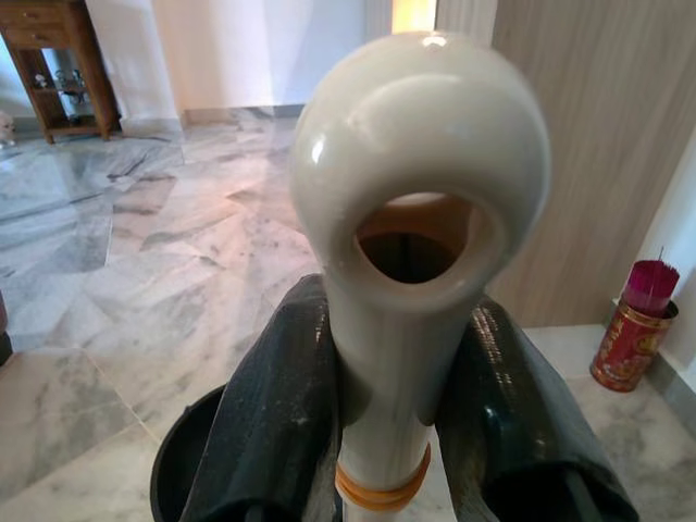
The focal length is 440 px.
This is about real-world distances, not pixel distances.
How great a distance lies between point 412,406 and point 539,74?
2.987 feet

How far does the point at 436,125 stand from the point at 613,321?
112.4cm

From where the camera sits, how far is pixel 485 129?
0.067 metres

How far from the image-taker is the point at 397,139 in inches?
2.66

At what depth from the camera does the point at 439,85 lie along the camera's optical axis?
0.066 m

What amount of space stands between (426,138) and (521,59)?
2.911 ft

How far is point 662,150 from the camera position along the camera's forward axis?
2.983ft

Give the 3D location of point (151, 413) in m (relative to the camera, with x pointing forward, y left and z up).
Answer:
(1.028, 0.460, -0.360)

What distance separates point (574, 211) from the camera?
97.9 cm

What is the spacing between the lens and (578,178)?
933 mm

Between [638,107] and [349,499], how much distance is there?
1014mm

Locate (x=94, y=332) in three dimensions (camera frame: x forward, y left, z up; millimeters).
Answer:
(1255, 726, -208)

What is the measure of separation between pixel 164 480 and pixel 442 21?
1.197 m

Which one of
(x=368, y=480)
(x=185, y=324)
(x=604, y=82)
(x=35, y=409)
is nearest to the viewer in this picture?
(x=368, y=480)

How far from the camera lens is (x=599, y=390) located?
1050 millimetres

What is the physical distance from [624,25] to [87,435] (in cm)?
136.6

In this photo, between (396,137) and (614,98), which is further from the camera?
(614,98)

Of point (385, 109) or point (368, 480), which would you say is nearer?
point (385, 109)

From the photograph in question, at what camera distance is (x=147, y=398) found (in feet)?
3.488

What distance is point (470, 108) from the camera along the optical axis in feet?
0.215

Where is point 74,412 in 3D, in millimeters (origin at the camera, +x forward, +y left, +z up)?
(1035, 644, -360)

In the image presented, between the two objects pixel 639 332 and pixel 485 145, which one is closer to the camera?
pixel 485 145

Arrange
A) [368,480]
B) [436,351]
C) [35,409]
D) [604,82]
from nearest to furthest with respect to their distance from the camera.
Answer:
[436,351]
[368,480]
[604,82]
[35,409]
